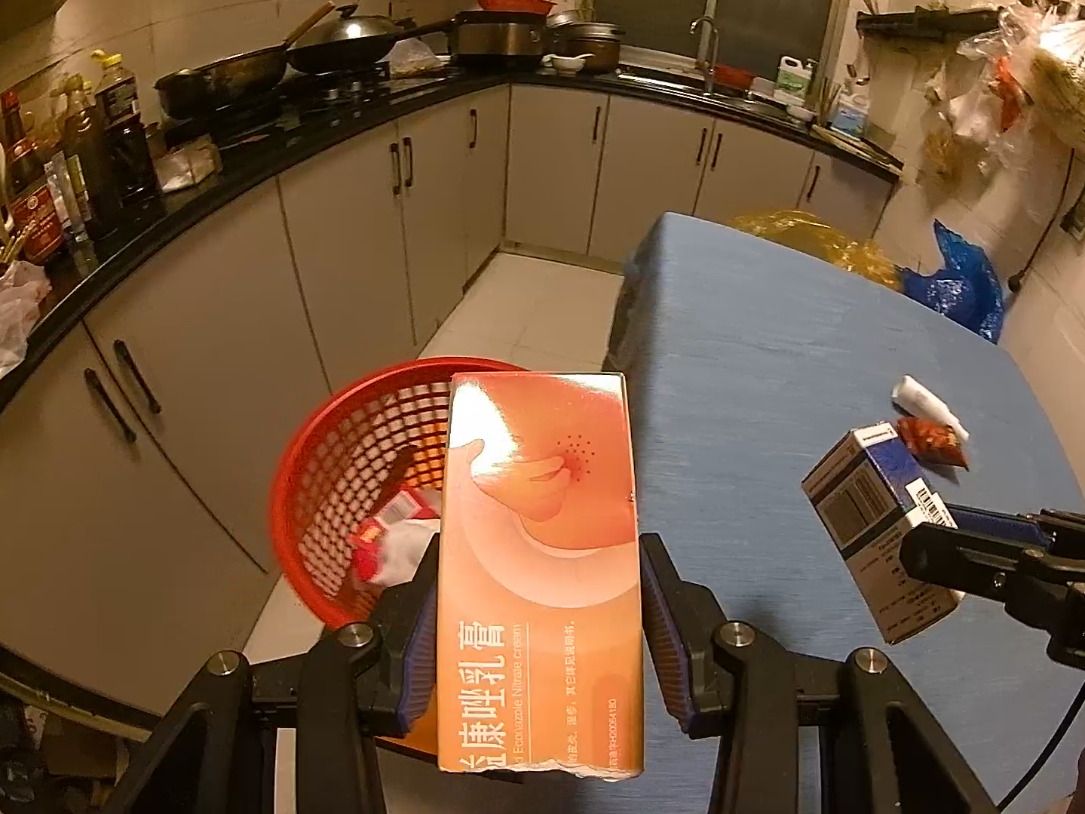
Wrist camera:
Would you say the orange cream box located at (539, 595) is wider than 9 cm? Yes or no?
no

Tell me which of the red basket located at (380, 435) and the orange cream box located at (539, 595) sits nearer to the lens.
the orange cream box

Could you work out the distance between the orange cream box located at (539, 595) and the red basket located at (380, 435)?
approx. 26.2 cm

